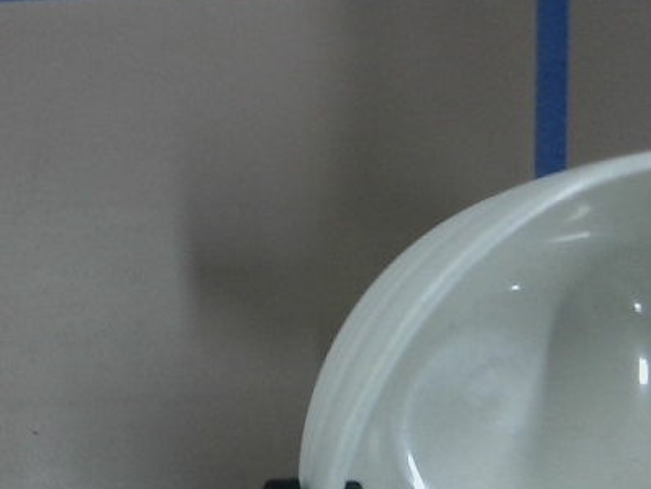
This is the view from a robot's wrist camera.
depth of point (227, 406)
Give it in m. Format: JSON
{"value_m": 0.246}
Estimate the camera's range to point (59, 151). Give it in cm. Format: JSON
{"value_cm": 22.5}
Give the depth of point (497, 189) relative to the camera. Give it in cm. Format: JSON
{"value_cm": 24.4}
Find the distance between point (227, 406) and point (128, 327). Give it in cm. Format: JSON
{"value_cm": 4.1}
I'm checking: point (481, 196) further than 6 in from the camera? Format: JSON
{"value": true}
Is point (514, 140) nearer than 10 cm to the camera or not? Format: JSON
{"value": false}
